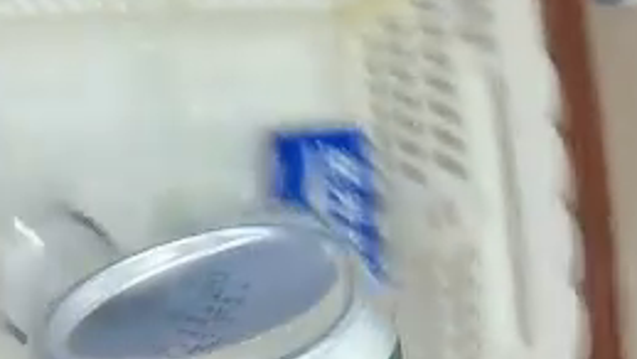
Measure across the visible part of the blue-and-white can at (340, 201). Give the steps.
Actual size ≈ 4.8 cm
Edges: (284, 205), (379, 199)
Apparent size = √((379 − 284)² + (205 − 199)²) = 95 px
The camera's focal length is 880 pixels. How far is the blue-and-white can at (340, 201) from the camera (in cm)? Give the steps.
Depth = focal length × actual size ÷ apparent size = 880 × 4.8 ÷ 95 = 44.5 cm
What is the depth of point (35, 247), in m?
0.434
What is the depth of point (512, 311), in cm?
33.5
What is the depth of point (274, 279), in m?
0.122
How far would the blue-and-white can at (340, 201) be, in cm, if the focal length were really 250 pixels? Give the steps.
Depth = focal length × actual size ÷ apparent size = 250 × 4.8 ÷ 95 = 12.6 cm
